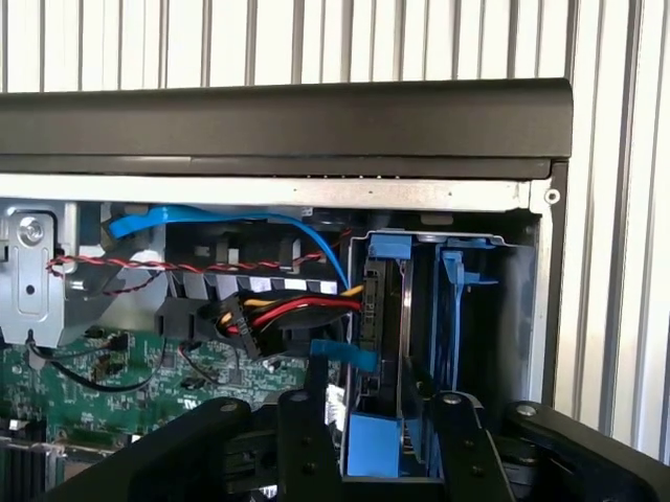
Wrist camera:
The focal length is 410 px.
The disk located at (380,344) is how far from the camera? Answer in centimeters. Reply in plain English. I'd say 17.0 cm.
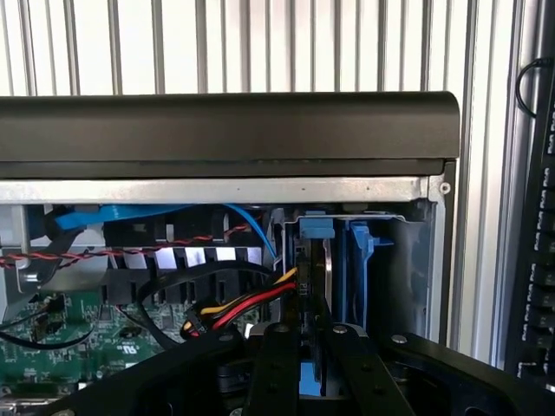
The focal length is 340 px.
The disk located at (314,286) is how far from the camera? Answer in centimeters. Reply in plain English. I'd say 17.6 cm.
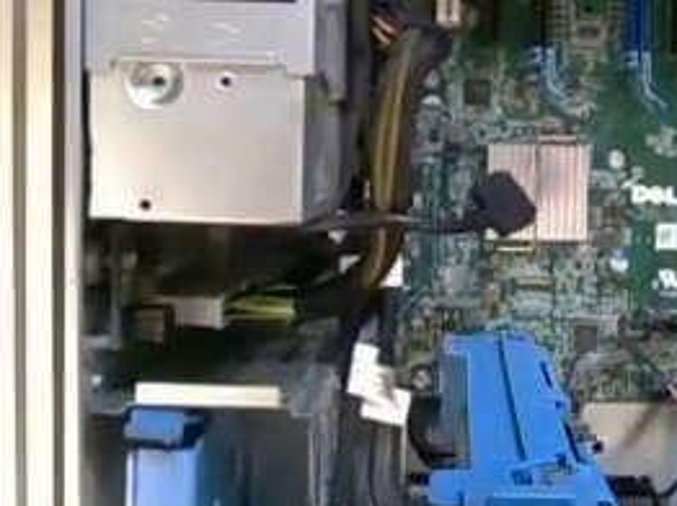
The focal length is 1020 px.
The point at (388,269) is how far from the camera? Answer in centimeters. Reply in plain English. I'd say 38.5 cm.
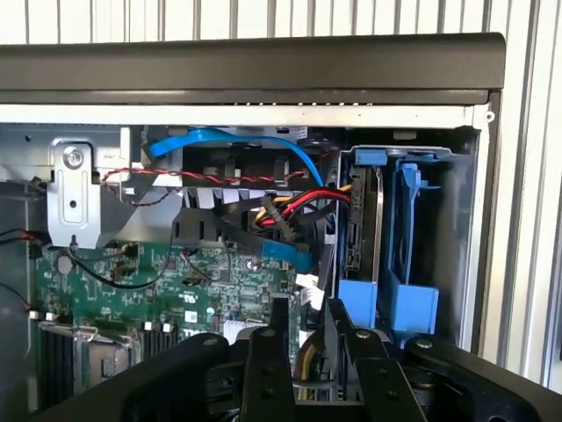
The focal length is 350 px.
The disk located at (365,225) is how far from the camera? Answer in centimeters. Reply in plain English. I'd say 19.9 cm.
